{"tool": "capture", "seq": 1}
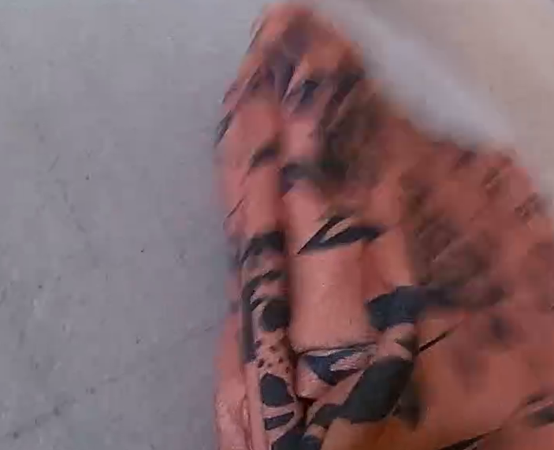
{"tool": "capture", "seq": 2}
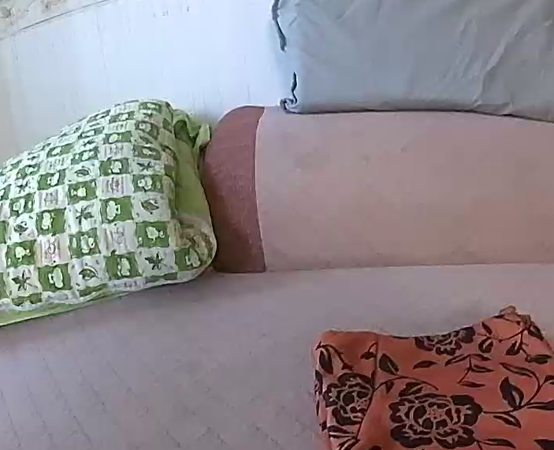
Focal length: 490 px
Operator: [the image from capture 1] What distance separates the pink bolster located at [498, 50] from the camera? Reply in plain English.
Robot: Approximately 26.0 inches.
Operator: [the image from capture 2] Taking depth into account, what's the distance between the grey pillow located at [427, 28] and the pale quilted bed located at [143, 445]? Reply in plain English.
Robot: I get 33.0 inches.
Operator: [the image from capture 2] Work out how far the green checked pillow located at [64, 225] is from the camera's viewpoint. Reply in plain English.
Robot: 24.6 inches.
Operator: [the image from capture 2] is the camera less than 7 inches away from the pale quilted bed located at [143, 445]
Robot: nope
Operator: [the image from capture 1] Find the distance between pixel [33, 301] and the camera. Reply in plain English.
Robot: It's 5.2 inches away.
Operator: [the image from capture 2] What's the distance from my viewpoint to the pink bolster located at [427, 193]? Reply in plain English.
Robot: Its depth is about 29.8 inches.
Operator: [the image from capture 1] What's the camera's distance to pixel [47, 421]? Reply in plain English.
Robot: Depth: 4.5 inches.
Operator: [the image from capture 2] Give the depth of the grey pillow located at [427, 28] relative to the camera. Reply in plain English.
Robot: The depth is 33.2 inches.
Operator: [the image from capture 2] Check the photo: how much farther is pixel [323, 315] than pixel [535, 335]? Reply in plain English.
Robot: 6.4 inches, approximately.
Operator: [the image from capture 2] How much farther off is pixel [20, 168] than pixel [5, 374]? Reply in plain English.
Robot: By about 6.2 inches.
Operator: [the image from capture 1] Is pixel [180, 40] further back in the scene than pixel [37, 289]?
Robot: yep
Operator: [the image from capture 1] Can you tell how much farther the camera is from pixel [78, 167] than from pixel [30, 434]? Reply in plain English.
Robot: My estimate is 2.4 inches.
